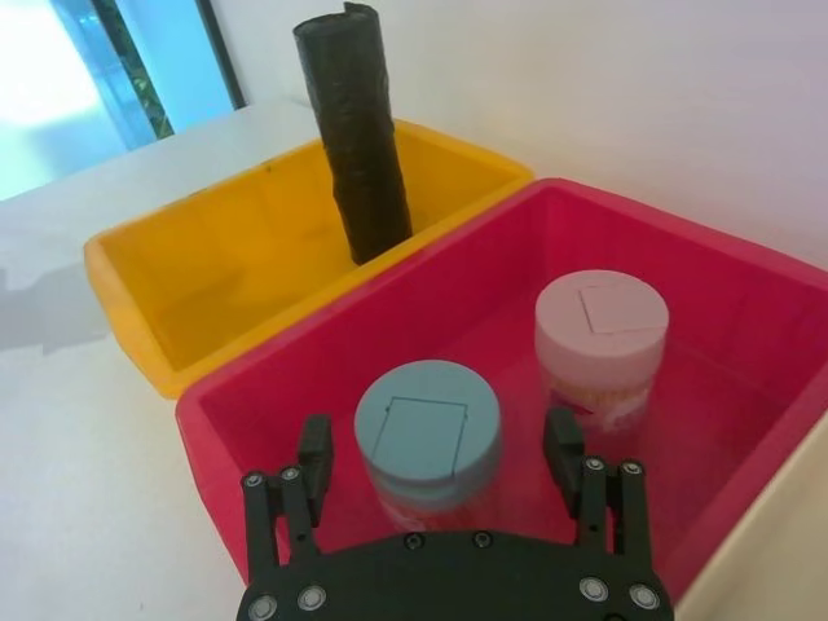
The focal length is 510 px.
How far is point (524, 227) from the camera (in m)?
0.30
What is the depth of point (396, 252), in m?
0.27
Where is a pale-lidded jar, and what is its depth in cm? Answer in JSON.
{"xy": [602, 322], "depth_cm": 19.3}
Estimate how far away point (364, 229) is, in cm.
34.3
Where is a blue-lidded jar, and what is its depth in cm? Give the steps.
Pixel: (427, 428)
Edges: (360, 445), (501, 445)
Apparent size = 501 - 360 = 141 px
Real size: about 4.6 cm
Depth = focal length * real size / apparent size = 510 * 4.6 / 141 = 16.6 cm
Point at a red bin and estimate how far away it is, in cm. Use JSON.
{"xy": [723, 312], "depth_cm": 24.5}
